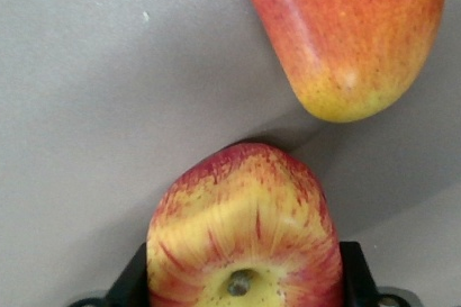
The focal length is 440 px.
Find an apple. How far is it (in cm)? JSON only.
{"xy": [246, 267], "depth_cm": 12.9}
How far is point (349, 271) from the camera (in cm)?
13.5
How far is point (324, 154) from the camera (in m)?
0.186
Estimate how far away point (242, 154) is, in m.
0.151
